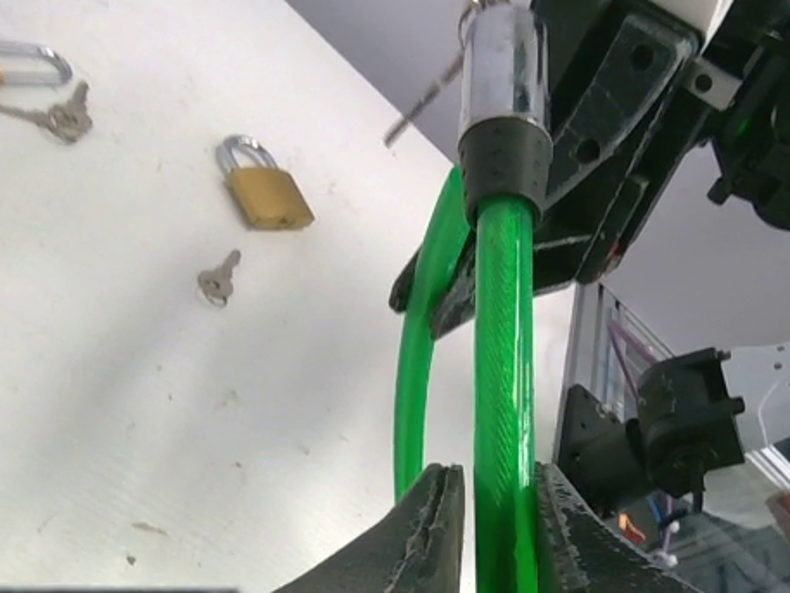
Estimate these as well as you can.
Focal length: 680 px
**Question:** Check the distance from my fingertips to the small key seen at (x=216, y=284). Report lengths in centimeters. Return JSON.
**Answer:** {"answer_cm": 30.6}

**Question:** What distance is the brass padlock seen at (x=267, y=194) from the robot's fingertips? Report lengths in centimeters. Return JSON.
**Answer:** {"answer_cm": 36.2}

